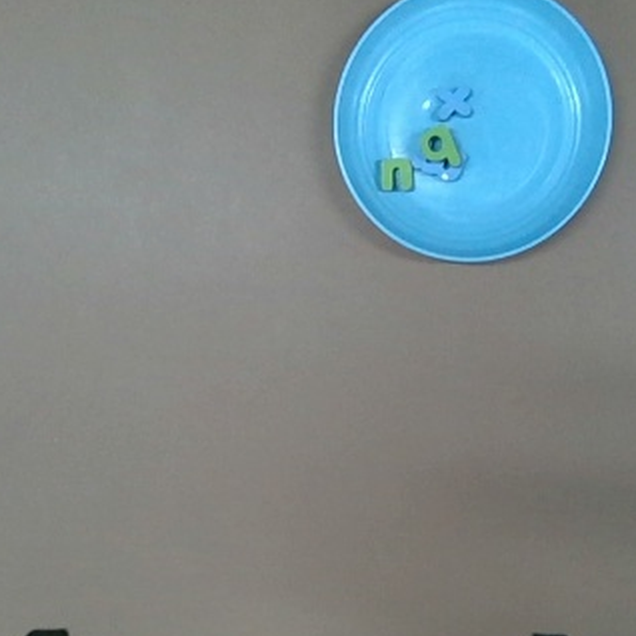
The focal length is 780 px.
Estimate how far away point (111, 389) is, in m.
0.62
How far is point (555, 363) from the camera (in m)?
0.60
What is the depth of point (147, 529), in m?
0.64
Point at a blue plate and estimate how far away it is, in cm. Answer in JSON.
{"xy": [477, 71], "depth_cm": 57.1}
